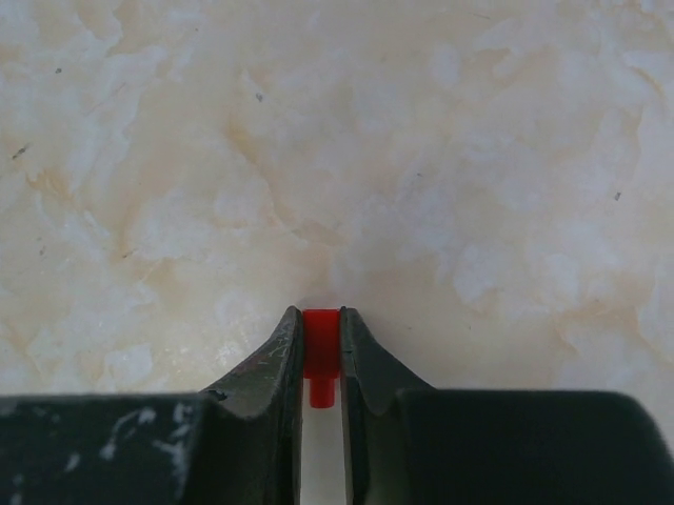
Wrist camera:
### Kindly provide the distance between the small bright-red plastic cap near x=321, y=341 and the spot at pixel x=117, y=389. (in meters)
0.078m

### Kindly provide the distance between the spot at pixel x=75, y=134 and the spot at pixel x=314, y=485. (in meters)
0.157m

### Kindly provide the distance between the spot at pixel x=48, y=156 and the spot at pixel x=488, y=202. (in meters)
0.165m

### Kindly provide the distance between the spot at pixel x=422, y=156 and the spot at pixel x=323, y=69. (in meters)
0.050m

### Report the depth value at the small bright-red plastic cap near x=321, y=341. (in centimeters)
13.5cm

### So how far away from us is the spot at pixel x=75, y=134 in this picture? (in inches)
6.0in

